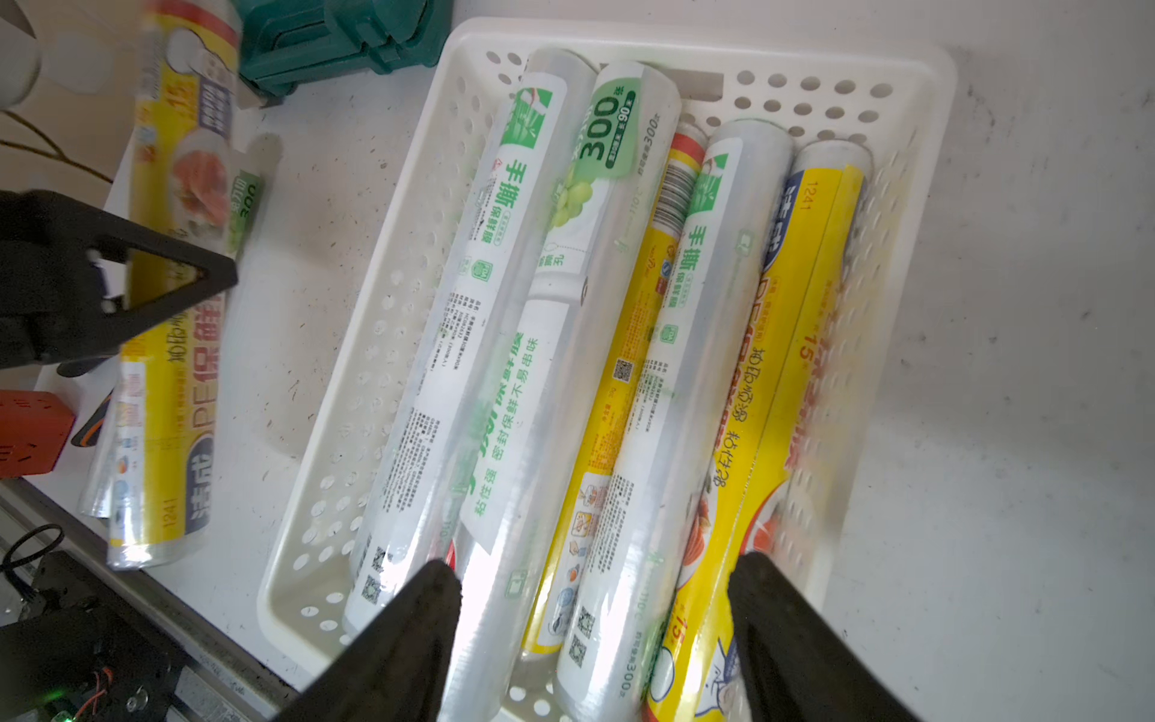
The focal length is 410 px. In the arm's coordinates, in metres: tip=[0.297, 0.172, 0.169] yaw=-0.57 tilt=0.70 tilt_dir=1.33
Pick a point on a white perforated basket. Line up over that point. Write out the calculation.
White perforated basket: at (351, 351)
Where the gripper would land: (643, 507)
Gap right in the image ≈ -0.164 m
Gap up in the image ≈ 0.079 m
Image right, in the arm's axes = (cos(yaw), sin(yaw)) = (cos(-0.57), sin(-0.57)) = (0.842, -0.540)
Image up, in the arm's axes = (-sin(yaw), cos(yaw)) = (0.540, 0.842)
Move = gap right × image right + gap up × image up = -0.164 × (0.842, -0.540) + 0.079 × (0.540, 0.842) = (-0.095, 0.155) m
Goal = tip + move = (0.297, 0.172) + (-0.095, 0.155) = (0.202, 0.327) m
Length of the move = √((-0.095)² + 0.155²) = 0.182 m
Lined up already (within 0.02 m)? 0.182 ≥ 0.02, so no
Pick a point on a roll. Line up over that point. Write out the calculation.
Roll: at (169, 325)
Where the gripper would land: (643, 507)
Gap right in the image ≈ -0.231 m
Gap up in the image ≈ 0.084 m
Image right, in the arm's axes = (cos(yaw), sin(yaw)) = (cos(-0.57), sin(-0.57)) = (0.842, -0.540)
Image up, in the arm's axes = (-sin(yaw), cos(yaw)) = (0.540, 0.842)
Move = gap right × image right + gap up × image up = -0.231 × (0.842, -0.540) + 0.084 × (0.540, 0.842) = (-0.149, 0.195) m
Goal = tip + move = (0.297, 0.172) + (-0.149, 0.195) = (0.148, 0.367) m
Length of the move = √((-0.149)² + 0.195²) = 0.245 m
Lined up already (within 0.02 m)? 0.245 ≥ 0.02, so no
